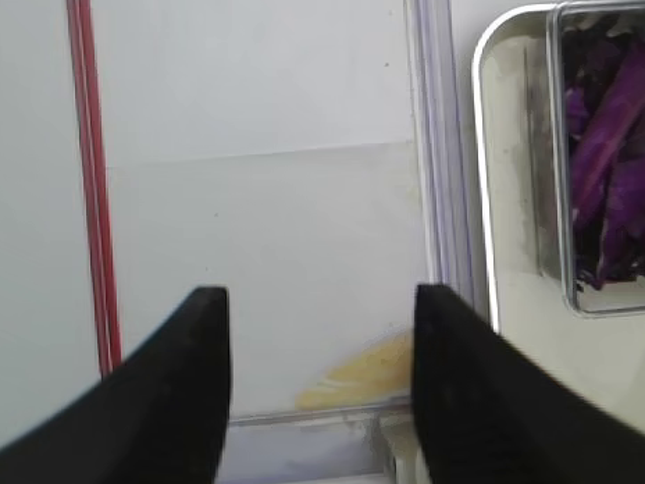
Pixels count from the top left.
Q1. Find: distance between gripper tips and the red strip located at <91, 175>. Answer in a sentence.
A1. The gap between the jaw tips and the red strip located at <91, 175> is about 238 mm.

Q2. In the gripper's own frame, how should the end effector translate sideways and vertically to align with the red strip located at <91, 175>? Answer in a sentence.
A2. To center the red strip located at <91, 175> on the tool axis, the gripper moves 109 mm to the left and 49 mm down.

